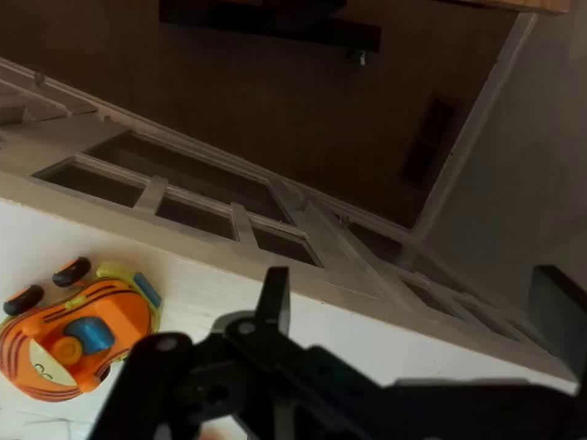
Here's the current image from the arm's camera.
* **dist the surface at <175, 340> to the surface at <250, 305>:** 0.314 meters
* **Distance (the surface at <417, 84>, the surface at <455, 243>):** 0.557 meters
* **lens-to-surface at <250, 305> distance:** 0.419 meters
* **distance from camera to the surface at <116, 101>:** 1.368 meters
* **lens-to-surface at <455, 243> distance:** 1.442 meters
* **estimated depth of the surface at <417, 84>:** 1.513 meters
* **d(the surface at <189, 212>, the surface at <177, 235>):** 0.226 meters
